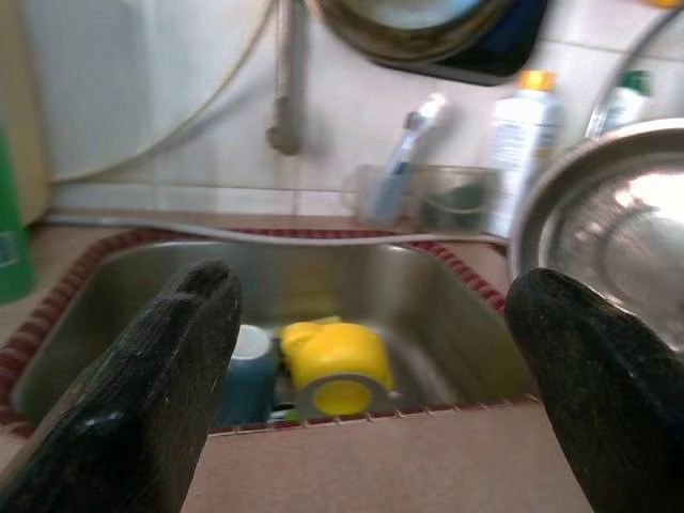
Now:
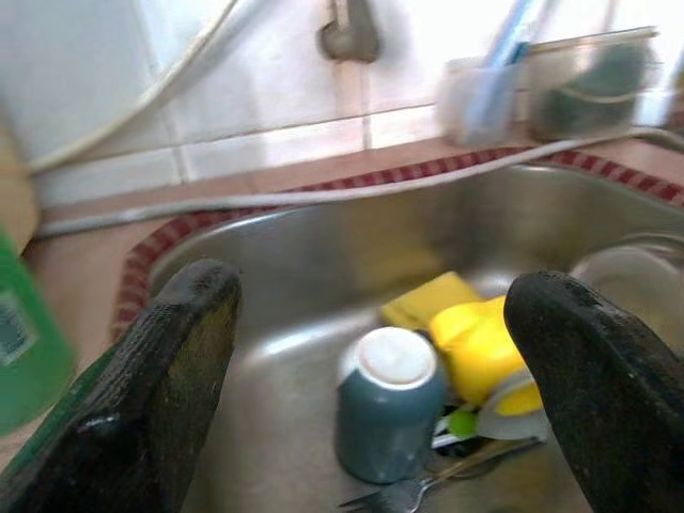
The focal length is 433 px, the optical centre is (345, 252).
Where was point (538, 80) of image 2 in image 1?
[417, 189]
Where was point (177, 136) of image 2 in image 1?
[158, 178]
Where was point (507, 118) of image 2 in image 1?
[396, 212]
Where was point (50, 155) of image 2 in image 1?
[68, 173]
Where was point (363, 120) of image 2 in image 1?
[294, 193]
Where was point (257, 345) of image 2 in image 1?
hidden
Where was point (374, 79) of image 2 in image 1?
[306, 167]
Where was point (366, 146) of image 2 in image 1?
[294, 212]
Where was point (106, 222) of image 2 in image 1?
[88, 222]
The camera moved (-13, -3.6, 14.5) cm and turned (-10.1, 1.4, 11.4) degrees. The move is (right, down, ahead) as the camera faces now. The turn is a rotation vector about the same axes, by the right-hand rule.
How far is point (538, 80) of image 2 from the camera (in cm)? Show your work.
Match in image 1: (417, 189)
Lens distortion: small
With the camera's turn undone = (417, 189) rotated by (10.1, -1.4, -11.4) degrees = (387, 96)
Disparity in x = 387 - 538 = -151 px
Pixels from centre = 387 - 345 = 42 px
Depth = (focal length * move right - pixels from centre * move ahead) / disparity = (433 * (-13) - 42 * 14.5) / (-151) = (-5629 - 609) / (-151) = -6238 / (-151) = 41.3 cm
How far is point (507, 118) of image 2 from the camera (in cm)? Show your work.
Match in image 1: (396, 212)
Lens distortion: small
With the camera's turn undone = (396, 212) rotated by (10.1, -1.4, -11.4) degrees = (370, 125)
Disparity in x = 370 - 507 = -137 px
Pixels from centre = 370 - 345 = 25 px
Depth = (focal length * move right - pixels from centre * move ahead) / disparity = (433 * (-13) - 25 * 14.5) / (-137) = (-5629 - 362.5) / (-137) = -5991.5 / (-137) = 43.7 cm
